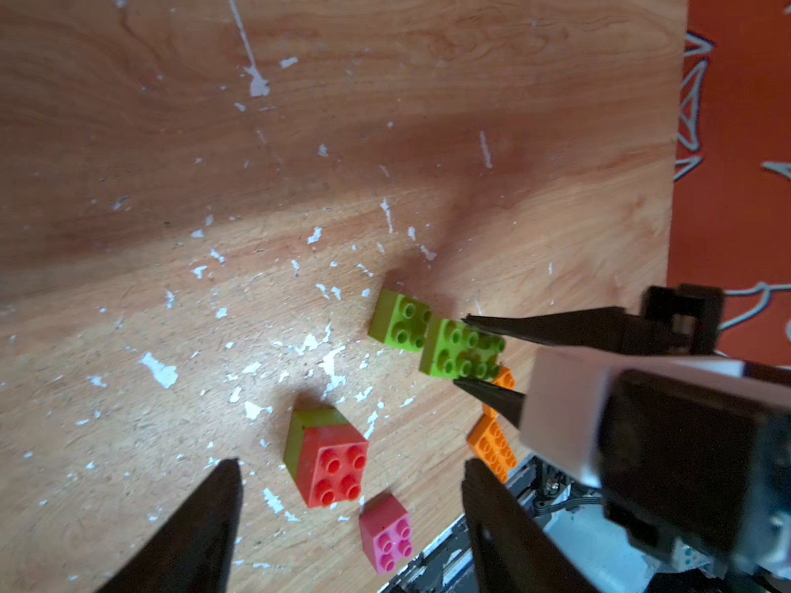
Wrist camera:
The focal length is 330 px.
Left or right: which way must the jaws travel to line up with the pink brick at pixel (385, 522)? right
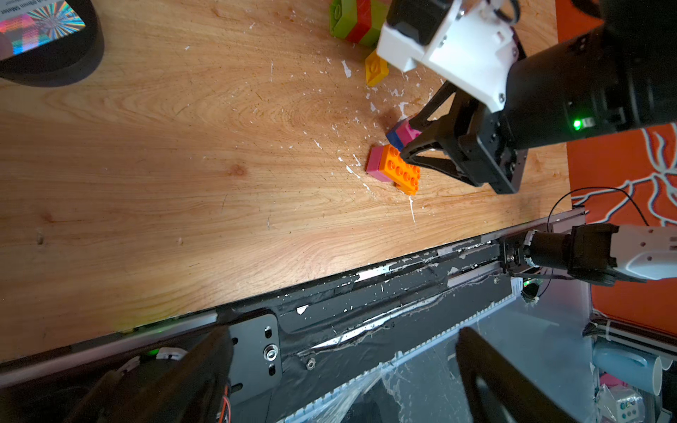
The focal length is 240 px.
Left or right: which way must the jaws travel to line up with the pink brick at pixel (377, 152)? right
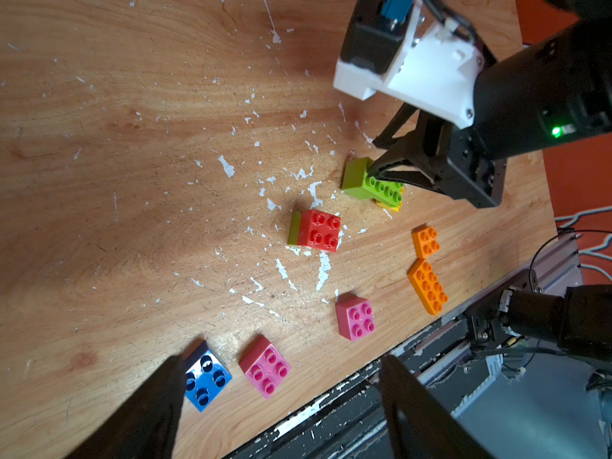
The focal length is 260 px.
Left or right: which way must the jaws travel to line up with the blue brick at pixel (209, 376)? left
